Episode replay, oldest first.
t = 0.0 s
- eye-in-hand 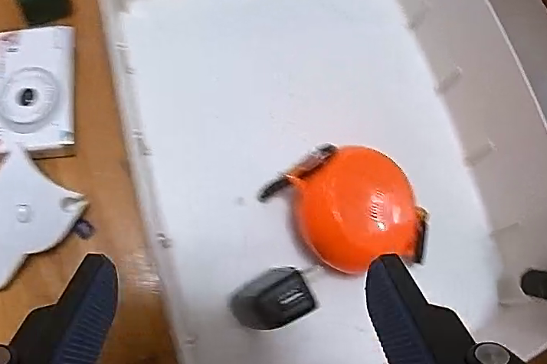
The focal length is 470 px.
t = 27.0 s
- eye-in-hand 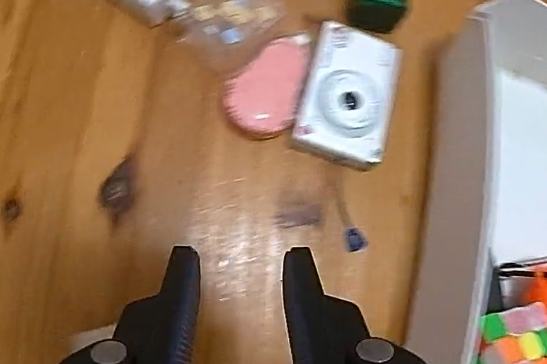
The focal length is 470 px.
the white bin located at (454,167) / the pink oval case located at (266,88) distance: 12.8 centimeters.
